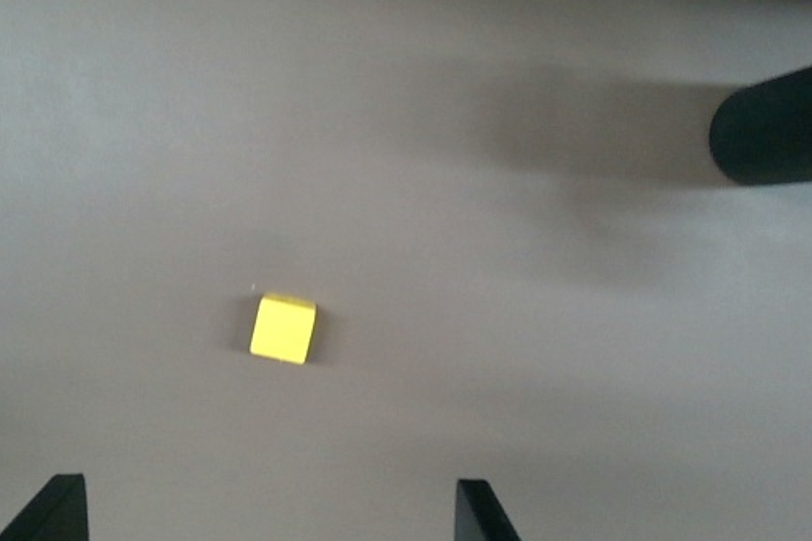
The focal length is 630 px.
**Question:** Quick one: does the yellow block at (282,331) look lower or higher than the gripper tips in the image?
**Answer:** higher

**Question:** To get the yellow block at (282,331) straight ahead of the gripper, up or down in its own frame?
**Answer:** down

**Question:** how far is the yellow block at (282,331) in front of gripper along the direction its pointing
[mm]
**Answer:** 380 mm

